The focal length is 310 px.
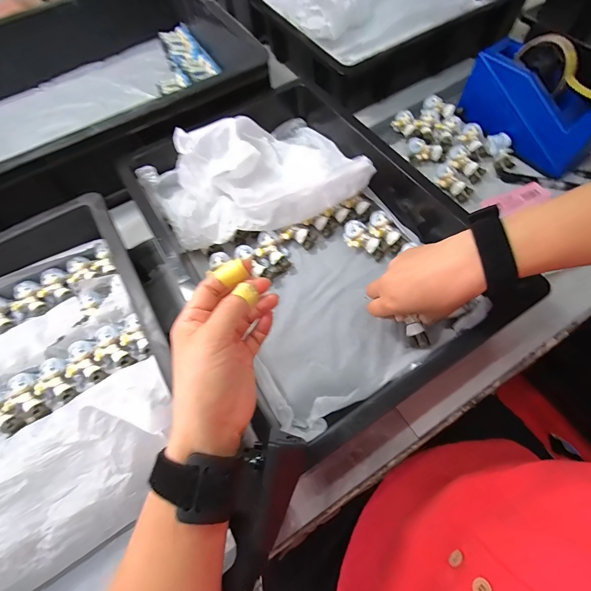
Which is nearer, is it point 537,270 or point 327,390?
point 537,270

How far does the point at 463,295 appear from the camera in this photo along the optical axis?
0.26 meters

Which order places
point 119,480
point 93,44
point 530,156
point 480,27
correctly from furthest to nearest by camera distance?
point 93,44 > point 480,27 > point 530,156 > point 119,480

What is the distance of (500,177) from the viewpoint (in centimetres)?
47.0

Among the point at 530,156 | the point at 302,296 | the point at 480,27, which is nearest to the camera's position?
the point at 302,296

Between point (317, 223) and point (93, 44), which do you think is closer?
point (317, 223)

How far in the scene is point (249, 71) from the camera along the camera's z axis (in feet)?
1.52

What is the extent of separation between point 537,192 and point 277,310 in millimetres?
402

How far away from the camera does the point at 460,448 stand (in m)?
0.40

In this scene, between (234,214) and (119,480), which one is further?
(234,214)

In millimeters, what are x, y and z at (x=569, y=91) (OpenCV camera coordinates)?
(357, -266, 405)

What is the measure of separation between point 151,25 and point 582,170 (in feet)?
2.71

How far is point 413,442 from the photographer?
333 mm

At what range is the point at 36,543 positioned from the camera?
0.27 metres

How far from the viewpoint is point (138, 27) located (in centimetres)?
63.8

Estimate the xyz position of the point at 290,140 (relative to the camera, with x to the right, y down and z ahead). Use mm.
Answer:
(-8, -253, 509)

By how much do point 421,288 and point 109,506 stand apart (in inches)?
13.47

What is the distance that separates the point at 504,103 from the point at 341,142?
0.24 metres

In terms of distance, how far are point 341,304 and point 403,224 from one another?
144mm

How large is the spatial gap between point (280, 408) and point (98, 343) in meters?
0.23

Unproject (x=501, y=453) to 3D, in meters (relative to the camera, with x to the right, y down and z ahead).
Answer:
(0.251, 0.193, 0.379)

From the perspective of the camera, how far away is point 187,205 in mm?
386

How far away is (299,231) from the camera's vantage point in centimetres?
42.7
